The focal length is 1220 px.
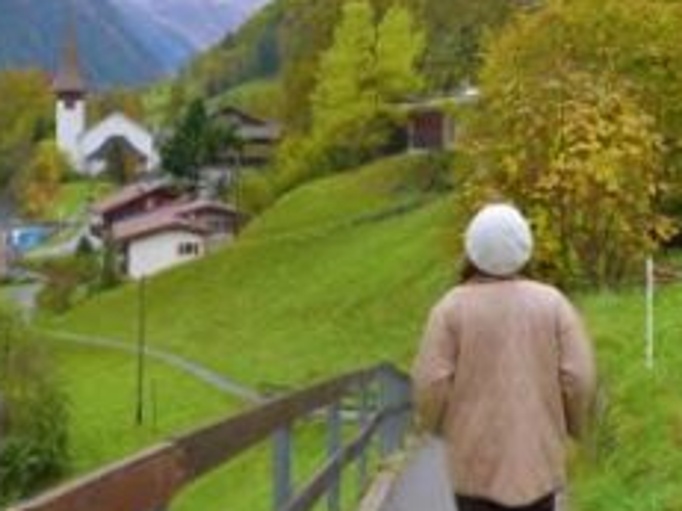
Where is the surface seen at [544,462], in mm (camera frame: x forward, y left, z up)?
(5368, -891, -894)

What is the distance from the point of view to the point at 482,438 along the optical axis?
5.37m

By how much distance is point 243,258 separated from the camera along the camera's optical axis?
56.0 meters

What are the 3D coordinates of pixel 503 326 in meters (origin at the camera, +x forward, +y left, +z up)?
(5.38, -0.72, -0.31)

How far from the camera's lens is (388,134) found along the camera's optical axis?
6832cm

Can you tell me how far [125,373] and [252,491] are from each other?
21211 millimetres

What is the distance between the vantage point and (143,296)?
55.1m

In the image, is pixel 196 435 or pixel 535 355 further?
pixel 535 355

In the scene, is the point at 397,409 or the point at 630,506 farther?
the point at 397,409

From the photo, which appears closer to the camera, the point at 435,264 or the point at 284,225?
the point at 435,264

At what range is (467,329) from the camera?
17.9ft

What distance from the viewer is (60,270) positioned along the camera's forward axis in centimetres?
7330

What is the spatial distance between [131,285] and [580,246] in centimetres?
4177

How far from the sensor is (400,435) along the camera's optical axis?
15645mm

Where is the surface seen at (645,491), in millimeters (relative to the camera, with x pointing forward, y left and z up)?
(7730, -1913, -1473)

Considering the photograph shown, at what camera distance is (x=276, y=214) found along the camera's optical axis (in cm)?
6236

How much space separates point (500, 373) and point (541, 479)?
493 mm

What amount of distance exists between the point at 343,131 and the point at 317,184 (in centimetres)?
485

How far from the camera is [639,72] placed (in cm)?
2780

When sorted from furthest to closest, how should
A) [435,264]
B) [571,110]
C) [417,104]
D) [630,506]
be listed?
[417,104], [435,264], [571,110], [630,506]

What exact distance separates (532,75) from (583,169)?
4.47m

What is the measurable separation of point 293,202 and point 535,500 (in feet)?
190

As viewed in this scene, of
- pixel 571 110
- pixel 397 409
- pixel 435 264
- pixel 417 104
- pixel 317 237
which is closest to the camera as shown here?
pixel 397 409
